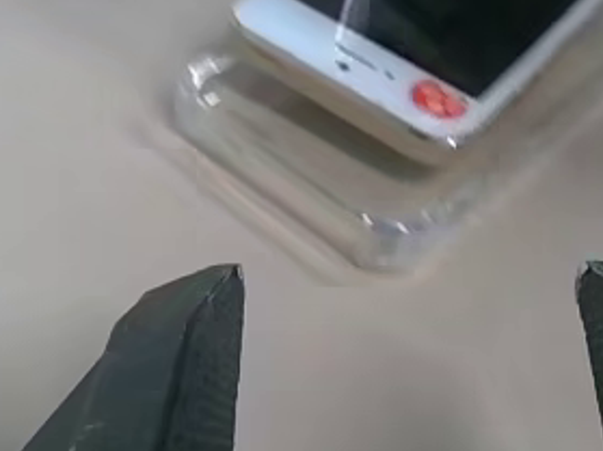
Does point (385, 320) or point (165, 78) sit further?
point (165, 78)

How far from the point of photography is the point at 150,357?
0.075 m

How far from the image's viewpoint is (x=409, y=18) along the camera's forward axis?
180 millimetres

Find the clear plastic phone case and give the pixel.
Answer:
(379,180)

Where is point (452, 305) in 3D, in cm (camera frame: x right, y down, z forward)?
(2.7, 1.4, 15.1)

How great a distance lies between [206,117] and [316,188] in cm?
2.9

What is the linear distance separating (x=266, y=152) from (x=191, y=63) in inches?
1.28

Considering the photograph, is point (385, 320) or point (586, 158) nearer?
point (385, 320)

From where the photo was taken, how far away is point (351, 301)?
0.491 ft

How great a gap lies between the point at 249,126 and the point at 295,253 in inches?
1.36

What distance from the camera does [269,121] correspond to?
0.584 ft

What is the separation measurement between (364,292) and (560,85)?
0.269 ft

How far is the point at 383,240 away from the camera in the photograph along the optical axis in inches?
6.25

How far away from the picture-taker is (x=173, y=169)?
0.168 metres

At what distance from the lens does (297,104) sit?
18.2cm

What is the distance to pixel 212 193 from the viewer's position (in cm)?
16.5

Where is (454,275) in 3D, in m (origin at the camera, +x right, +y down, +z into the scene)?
(0.028, 0.009, 0.156)
